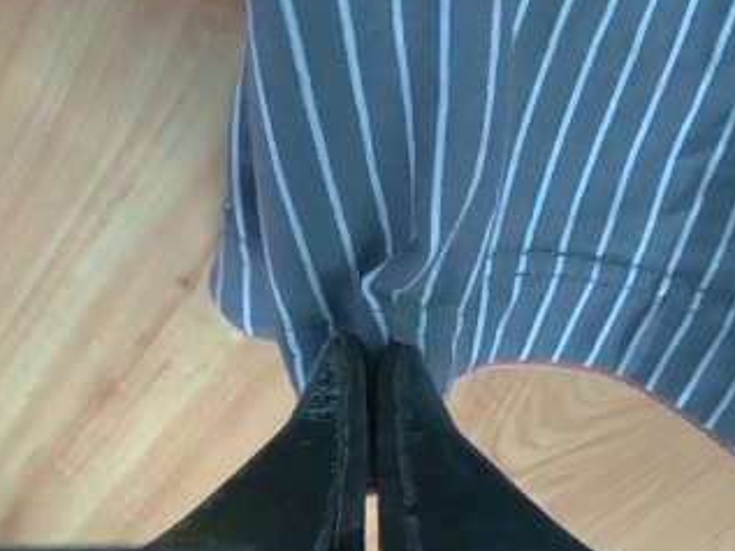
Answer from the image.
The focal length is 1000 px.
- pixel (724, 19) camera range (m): 0.154
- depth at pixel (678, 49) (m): 0.158
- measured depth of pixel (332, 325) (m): 0.154
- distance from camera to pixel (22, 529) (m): 0.253
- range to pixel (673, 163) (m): 0.167
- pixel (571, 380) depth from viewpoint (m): 0.210
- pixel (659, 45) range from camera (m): 0.158
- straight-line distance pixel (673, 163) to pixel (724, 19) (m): 0.025
